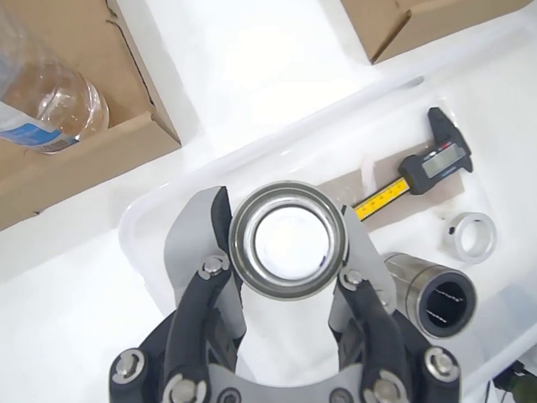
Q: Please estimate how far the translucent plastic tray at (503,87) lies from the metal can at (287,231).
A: 0.319 m
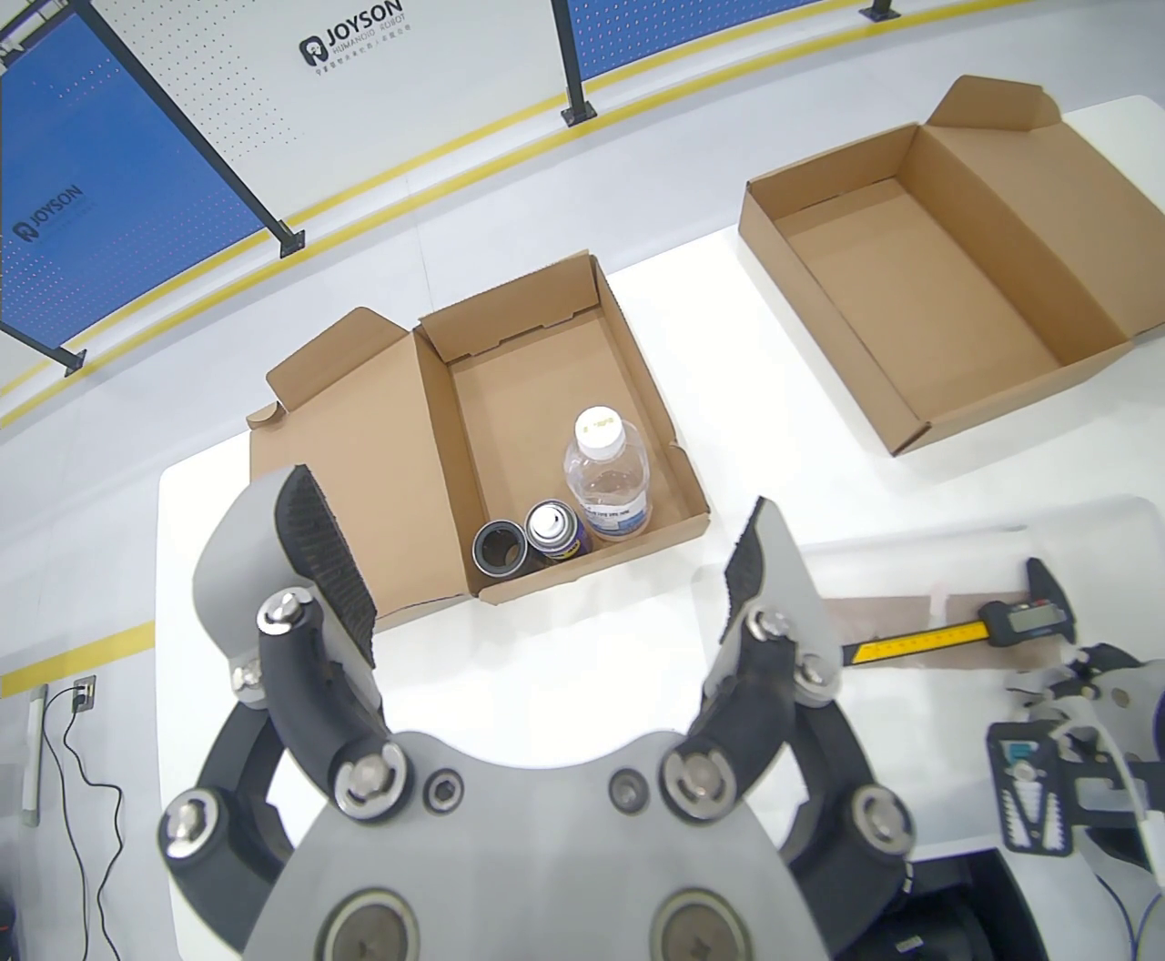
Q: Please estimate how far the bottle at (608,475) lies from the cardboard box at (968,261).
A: 0.498 m
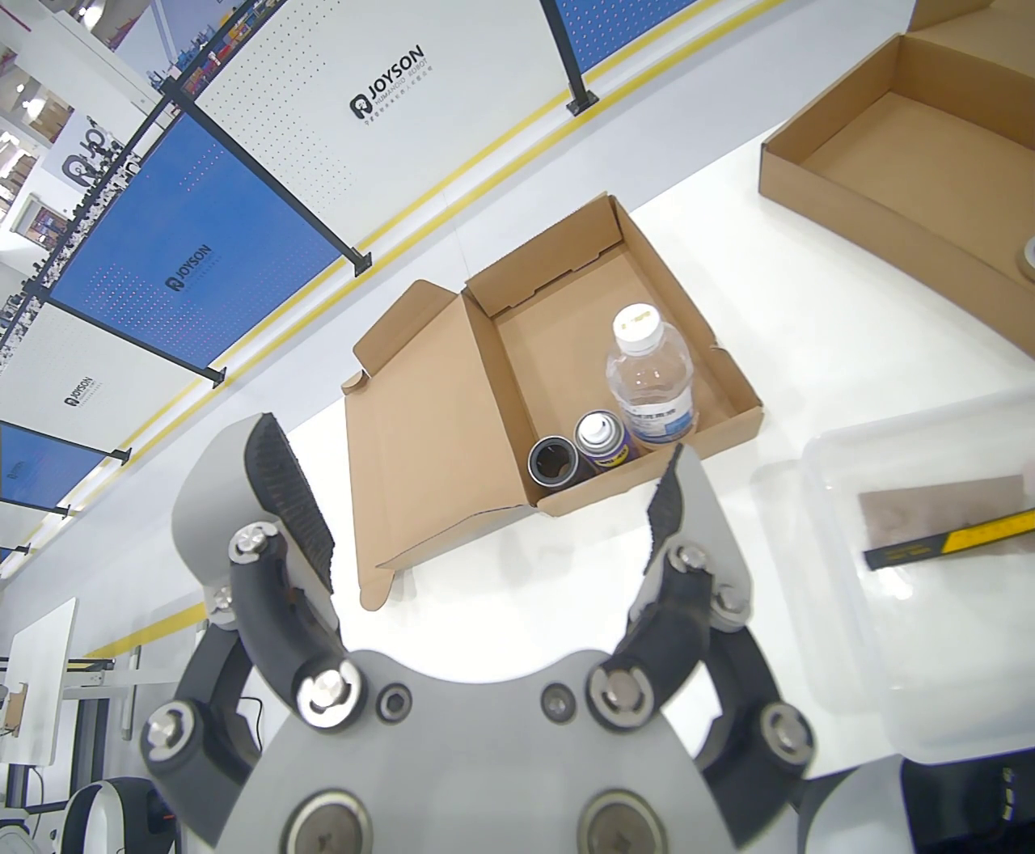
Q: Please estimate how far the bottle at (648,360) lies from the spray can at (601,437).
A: 0.080 m
